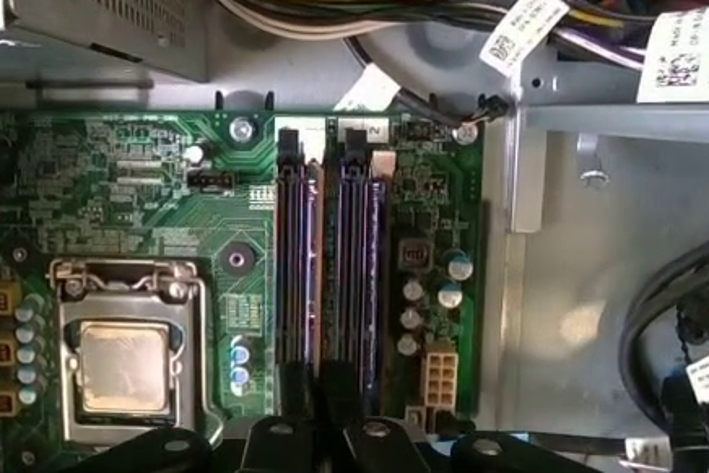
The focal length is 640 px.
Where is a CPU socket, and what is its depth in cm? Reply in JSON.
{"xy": [134, 316], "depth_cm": 21.6}
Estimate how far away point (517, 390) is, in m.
0.234
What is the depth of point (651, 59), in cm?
11.0
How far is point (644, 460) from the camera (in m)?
0.201
